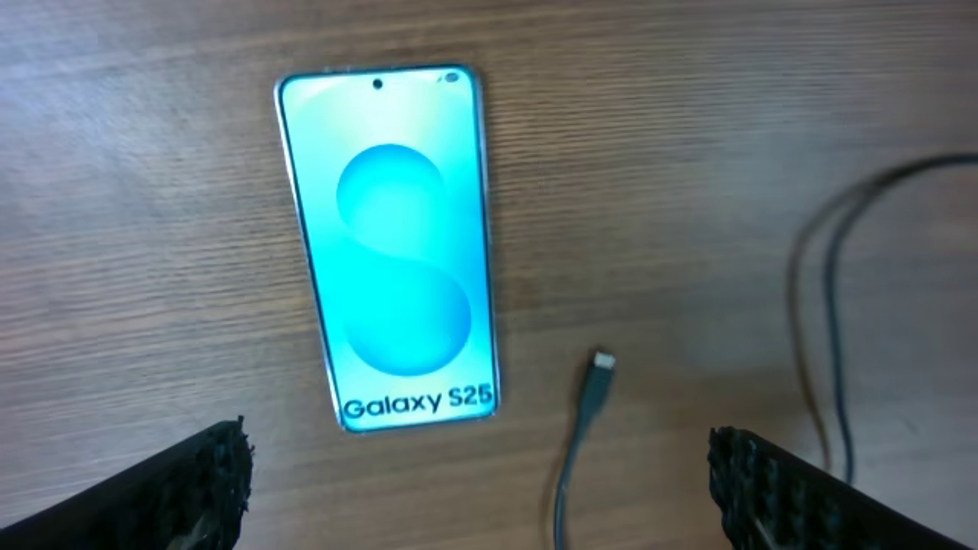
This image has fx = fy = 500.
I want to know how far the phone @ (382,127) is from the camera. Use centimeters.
17.6
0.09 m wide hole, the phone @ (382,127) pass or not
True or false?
True
